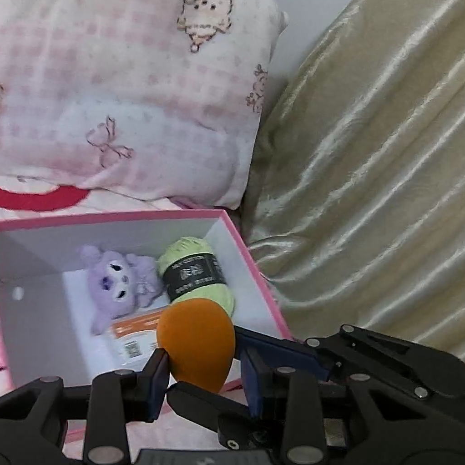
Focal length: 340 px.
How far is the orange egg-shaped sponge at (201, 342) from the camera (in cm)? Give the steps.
Real span ~ 3.6 cm
Edges: (157, 328), (234, 353)
Span in pixels = sqrt((234 - 157)**2 + (353 - 328)**2) = 81 px
Distance = focal length * real span / span in pixels = 340 * 3.6 / 81 = 15.1 cm
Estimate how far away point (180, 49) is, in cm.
39.4
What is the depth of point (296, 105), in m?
0.73
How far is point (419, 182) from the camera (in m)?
0.52
